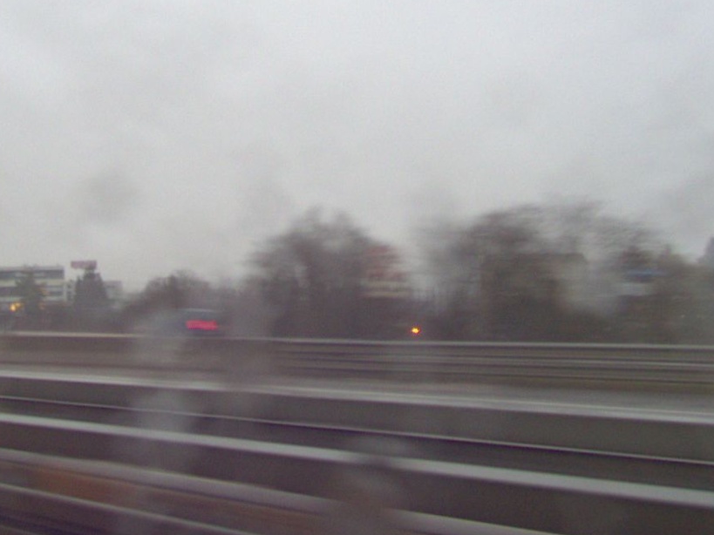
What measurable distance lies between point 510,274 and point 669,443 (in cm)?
3537

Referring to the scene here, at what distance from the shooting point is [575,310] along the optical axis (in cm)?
4103

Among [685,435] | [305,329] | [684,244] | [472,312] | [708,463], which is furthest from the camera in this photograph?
[305,329]

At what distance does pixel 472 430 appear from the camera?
419cm

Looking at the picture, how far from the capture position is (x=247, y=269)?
54.4 meters

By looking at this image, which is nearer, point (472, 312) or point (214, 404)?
point (214, 404)

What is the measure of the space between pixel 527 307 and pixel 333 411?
3397 centimetres

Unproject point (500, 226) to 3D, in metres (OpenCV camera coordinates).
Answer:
(5.64, -1.60, 36.50)

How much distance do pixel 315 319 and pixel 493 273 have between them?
45.0 feet

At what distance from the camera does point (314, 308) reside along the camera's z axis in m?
41.4

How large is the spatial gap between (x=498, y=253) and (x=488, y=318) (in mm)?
2713

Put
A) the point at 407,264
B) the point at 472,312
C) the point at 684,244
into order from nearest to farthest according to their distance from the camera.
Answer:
the point at 407,264 < the point at 684,244 < the point at 472,312

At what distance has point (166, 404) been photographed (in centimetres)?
512

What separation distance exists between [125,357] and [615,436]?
20743mm

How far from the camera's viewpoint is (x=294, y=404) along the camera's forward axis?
471 centimetres

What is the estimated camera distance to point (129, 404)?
5.34 meters

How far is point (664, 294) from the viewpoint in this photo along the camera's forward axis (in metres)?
32.7

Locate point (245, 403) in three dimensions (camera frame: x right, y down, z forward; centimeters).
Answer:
(-63, 75, 486)

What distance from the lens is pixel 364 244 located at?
20071mm

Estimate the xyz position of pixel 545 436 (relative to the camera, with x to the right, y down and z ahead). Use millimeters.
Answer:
(821, 732, 4018)

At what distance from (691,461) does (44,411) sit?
4.52m

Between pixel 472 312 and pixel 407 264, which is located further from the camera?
pixel 472 312
